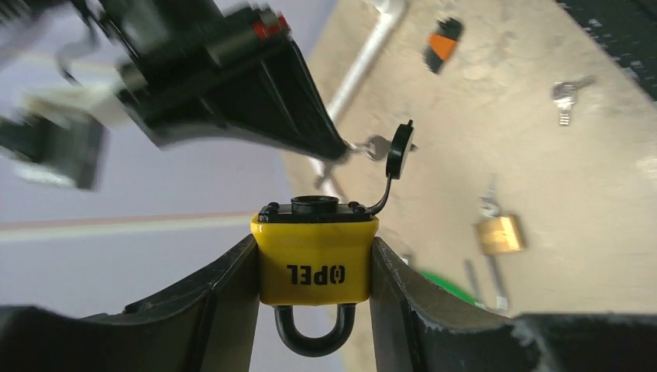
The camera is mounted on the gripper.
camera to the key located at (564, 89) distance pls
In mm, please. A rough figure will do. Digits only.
383
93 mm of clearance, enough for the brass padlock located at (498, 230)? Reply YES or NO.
YES
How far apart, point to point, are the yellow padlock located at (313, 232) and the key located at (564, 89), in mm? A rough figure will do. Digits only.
401
